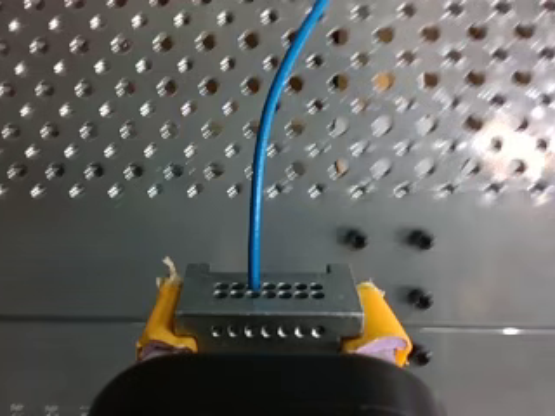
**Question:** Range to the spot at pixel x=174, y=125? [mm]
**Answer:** Approximately 251 mm.

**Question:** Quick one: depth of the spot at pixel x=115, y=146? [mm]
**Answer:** Approximately 254 mm.

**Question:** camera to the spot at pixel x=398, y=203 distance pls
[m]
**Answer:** Approximately 0.249 m.

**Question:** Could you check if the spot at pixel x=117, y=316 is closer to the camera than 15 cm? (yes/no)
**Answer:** No.

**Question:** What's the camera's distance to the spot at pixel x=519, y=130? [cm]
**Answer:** Approximately 24.0 cm.

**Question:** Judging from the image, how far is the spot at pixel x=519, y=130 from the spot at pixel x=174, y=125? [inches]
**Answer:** Approximately 6.2 in.

